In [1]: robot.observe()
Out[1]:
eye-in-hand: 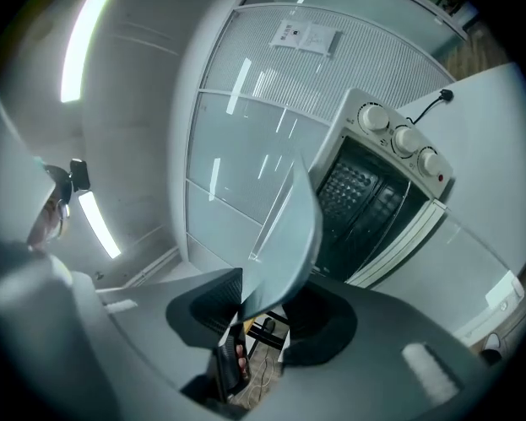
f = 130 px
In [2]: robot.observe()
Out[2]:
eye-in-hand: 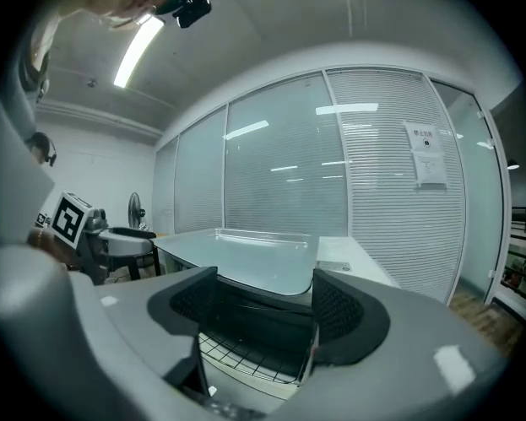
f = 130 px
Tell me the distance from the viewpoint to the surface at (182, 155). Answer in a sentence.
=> From the viewpoint of this photo, the surface at (182, 155) is 164.0 centimetres away.
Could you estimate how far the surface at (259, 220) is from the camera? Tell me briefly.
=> The surface at (259, 220) is at a depth of 105.3 centimetres.
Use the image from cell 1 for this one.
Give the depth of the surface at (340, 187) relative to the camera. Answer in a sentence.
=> The distance from the camera to the surface at (340, 187) is 40.2 centimetres.
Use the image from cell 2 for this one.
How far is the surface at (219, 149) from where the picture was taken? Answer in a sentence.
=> From the lens, the surface at (219, 149) is about 126.1 centimetres away.
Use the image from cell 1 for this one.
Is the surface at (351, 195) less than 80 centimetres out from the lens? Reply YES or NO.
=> YES
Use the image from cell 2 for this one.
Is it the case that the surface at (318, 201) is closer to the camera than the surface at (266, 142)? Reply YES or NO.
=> YES
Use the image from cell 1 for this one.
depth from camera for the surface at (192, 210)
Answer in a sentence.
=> Measured from the camera, the surface at (192, 210) is 177.6 centimetres away.
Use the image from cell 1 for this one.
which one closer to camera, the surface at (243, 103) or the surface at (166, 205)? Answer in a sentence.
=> Of the surface at (243, 103) and the surface at (166, 205), the camera is closer to the surface at (243, 103).
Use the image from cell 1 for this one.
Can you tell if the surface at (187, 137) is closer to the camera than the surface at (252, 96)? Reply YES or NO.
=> NO
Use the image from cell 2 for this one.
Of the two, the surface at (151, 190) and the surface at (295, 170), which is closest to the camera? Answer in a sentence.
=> For the surface at (151, 190) versus the surface at (295, 170), closer to the camera is the surface at (295, 170).
